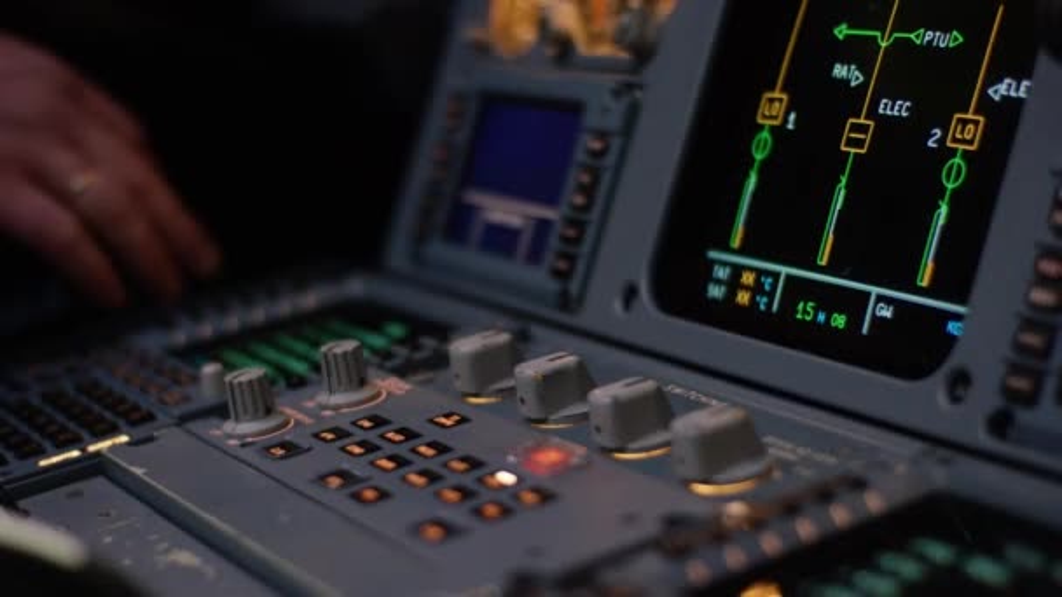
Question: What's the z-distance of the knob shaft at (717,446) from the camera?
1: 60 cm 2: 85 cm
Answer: 1

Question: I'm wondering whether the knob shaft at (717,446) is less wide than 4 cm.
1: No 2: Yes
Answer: 2

